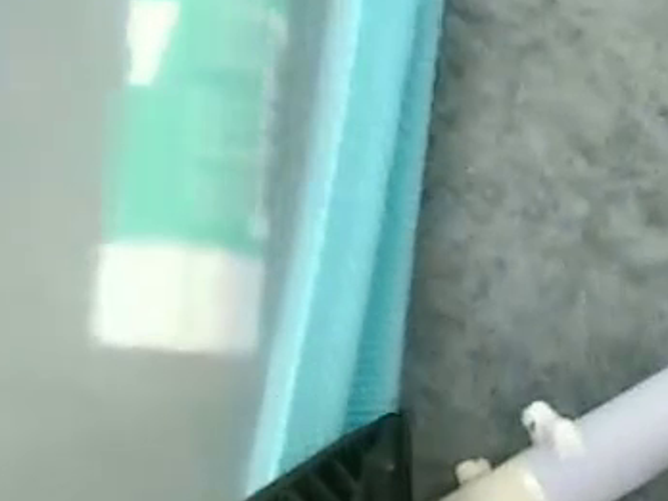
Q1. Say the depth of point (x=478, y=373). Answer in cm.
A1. approximately 12.4 centimeters

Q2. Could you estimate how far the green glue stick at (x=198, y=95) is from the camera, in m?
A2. approximately 0.132 meters

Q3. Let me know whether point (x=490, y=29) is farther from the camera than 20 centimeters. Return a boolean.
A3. false

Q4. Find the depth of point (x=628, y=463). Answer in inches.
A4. approximately 4.4 inches

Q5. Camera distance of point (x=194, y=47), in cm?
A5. approximately 13.2 centimeters

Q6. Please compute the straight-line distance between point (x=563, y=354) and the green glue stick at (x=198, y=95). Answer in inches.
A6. approximately 2.6 inches

